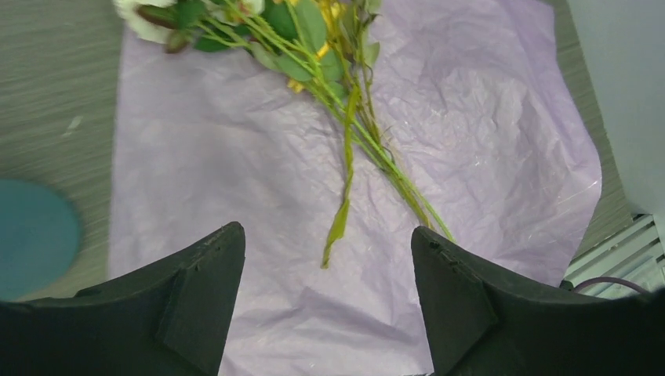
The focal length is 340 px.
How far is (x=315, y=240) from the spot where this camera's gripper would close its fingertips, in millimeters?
226

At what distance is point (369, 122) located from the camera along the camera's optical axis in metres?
0.380

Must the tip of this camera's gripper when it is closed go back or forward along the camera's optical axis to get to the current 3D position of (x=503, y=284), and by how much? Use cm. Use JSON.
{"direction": "back", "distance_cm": 7.1}

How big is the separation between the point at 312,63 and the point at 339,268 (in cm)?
22.0

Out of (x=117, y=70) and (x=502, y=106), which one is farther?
(x=502, y=106)

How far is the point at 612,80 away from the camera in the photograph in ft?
1.663

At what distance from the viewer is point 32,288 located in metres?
0.293

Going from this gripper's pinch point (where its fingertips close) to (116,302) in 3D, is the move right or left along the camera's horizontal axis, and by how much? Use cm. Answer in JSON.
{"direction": "left", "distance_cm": 3.8}

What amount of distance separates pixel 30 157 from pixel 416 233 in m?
0.346

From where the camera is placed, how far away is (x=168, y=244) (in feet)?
1.081

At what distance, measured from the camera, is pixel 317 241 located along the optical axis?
0.373 metres

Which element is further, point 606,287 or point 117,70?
point 606,287

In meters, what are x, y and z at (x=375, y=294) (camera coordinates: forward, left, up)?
(0.391, -0.050, -0.121)

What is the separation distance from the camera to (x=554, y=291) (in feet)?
0.238

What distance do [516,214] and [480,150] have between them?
97 millimetres

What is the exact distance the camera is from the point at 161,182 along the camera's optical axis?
330 millimetres

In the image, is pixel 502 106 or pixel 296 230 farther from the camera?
pixel 502 106

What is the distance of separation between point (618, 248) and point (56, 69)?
0.760 m

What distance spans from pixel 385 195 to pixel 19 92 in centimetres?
36.7

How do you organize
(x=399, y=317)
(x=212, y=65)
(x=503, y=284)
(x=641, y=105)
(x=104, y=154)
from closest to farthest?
(x=503, y=284), (x=104, y=154), (x=212, y=65), (x=399, y=317), (x=641, y=105)

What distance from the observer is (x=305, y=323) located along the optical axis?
0.366 meters

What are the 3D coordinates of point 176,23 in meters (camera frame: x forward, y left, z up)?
(0.298, 0.139, 0.149)

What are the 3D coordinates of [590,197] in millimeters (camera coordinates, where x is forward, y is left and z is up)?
(399, -308, -8)

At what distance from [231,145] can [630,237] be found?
0.618 m

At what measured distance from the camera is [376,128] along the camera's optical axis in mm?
388

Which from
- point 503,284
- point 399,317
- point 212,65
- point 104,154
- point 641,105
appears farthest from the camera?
point 641,105

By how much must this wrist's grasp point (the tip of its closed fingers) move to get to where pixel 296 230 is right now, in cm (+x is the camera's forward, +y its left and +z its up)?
(21.7, 3.6, -2.6)
